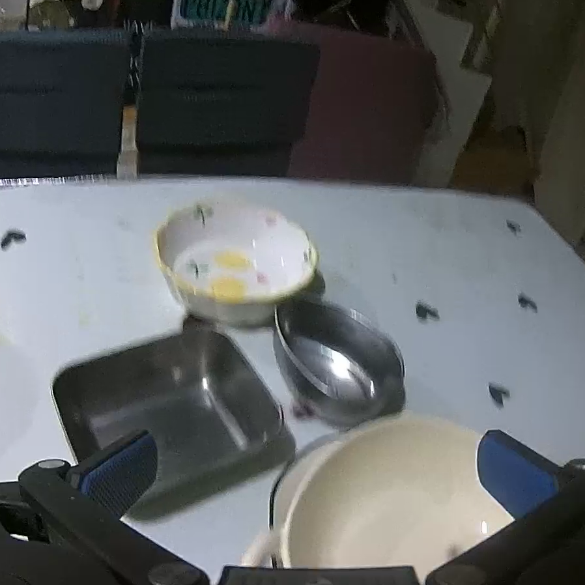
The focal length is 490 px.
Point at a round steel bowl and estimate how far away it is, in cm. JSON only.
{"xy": [338, 364], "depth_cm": 41.0}
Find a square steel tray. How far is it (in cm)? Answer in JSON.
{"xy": [189, 387], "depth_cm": 36.7}
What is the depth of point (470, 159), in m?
2.54
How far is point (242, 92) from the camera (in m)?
0.92
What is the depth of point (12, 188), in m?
0.49
